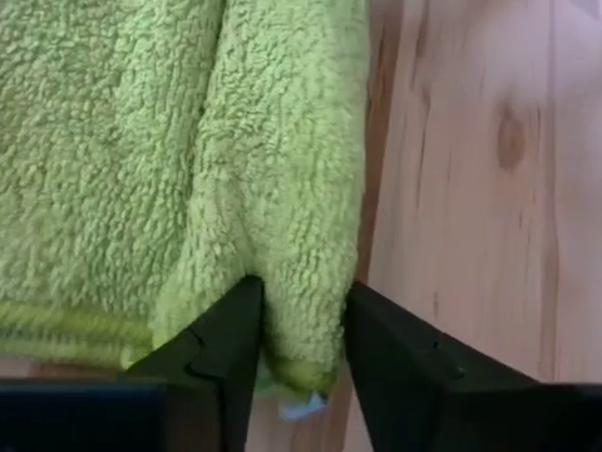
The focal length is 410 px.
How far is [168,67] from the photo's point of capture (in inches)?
4.19

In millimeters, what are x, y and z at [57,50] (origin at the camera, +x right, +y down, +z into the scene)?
(-63, -45, 100)

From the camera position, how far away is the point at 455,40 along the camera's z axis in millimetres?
158

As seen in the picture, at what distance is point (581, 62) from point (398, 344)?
0.201 metres

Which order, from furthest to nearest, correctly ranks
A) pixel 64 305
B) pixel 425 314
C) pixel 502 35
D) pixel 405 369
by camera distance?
pixel 502 35
pixel 425 314
pixel 64 305
pixel 405 369

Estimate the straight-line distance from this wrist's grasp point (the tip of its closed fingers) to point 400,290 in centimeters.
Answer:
3.3

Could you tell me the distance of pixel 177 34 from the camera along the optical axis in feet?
0.356

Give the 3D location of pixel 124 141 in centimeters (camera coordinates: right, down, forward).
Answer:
(-4.5, -2.2, 10.1)

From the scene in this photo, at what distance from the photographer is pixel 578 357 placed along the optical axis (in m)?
0.167

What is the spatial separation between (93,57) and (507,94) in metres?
0.153

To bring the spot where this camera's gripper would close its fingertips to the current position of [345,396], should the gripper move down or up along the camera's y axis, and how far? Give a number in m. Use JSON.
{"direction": "down", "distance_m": 0.028}

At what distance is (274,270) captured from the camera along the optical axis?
0.103 meters

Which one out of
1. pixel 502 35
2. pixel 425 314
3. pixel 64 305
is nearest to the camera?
pixel 64 305

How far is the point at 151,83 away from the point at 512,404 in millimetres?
103

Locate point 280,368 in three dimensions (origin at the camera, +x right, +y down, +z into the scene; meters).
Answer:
(-0.005, 0.035, 0.100)

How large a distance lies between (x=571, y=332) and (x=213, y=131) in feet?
0.519

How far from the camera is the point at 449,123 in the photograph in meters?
0.149

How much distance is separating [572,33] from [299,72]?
164 millimetres

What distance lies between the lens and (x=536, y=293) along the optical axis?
0.524 feet

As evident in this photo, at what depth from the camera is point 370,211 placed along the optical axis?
12.5 centimetres

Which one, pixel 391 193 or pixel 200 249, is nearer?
pixel 200 249

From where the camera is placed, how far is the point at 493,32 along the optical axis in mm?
171

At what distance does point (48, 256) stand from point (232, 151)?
0.169 feet

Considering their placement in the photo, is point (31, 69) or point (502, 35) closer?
point (31, 69)

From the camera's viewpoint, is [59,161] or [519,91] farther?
[519,91]

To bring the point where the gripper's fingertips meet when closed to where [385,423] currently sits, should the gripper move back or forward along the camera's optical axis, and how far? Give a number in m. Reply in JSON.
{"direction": "back", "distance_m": 0.032}

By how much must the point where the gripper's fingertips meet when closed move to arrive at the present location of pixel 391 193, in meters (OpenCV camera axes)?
(0.027, -0.030, 0.021)
